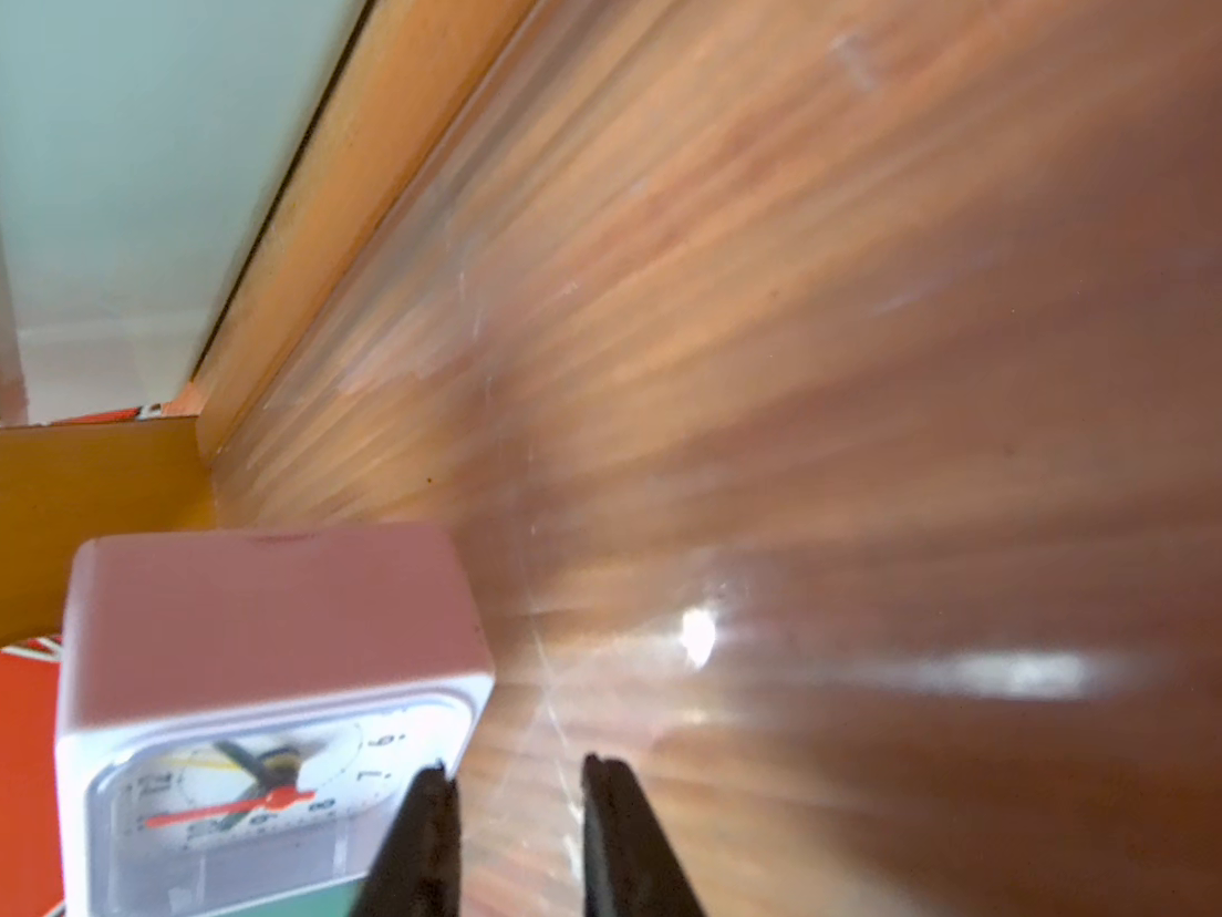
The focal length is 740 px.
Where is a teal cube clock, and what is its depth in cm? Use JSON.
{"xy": [271, 663], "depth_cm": 12.9}
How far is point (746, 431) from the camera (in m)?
0.10
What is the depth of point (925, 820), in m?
0.08
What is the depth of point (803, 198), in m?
0.09
